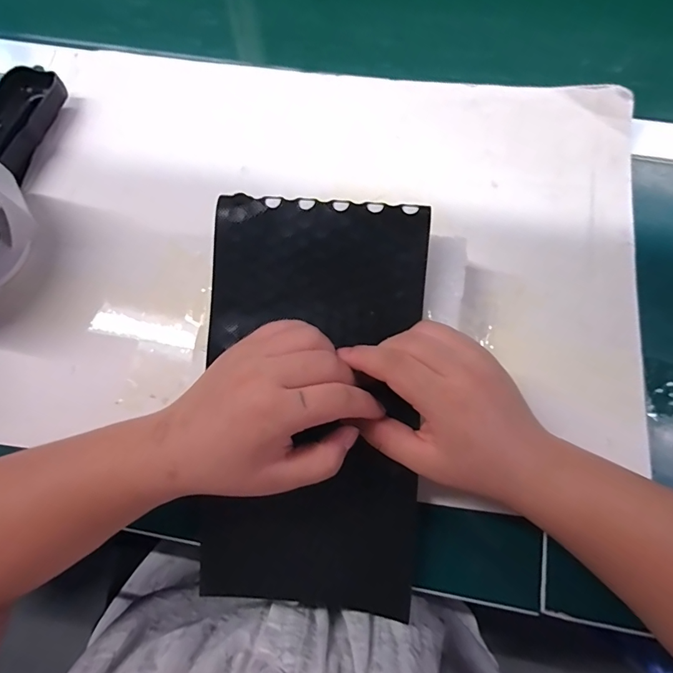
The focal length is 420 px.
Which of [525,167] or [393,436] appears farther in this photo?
[525,167]

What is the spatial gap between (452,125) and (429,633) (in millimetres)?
385

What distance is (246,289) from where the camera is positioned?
26.3cm

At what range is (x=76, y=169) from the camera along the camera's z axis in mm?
350

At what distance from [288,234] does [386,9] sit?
0.92 meters

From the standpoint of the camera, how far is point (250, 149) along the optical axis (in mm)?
356

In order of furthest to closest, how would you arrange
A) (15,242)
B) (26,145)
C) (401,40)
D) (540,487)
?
(401,40)
(26,145)
(15,242)
(540,487)

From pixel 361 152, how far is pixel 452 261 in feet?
0.45

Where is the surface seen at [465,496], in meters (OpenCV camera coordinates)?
(0.085, 0.106, 0.274)

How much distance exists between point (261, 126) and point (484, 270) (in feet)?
0.74

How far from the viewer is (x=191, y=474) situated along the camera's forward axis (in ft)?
0.69

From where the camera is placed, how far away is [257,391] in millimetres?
203

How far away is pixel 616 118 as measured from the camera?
1.119 ft

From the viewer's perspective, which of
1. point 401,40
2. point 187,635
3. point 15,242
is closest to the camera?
point 187,635

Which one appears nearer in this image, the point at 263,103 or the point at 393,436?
the point at 393,436

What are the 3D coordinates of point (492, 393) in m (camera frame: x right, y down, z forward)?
(0.080, 0.029, 0.214)

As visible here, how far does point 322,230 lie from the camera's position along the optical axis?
10.34 inches

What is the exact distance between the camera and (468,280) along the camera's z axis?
31.4cm

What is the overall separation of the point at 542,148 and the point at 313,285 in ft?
0.79

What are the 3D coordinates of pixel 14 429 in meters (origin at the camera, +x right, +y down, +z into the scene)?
(-0.224, 0.064, 0.289)

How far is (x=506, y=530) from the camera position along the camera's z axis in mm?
270

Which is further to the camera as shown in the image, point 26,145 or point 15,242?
point 26,145

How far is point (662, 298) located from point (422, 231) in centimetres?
20.1
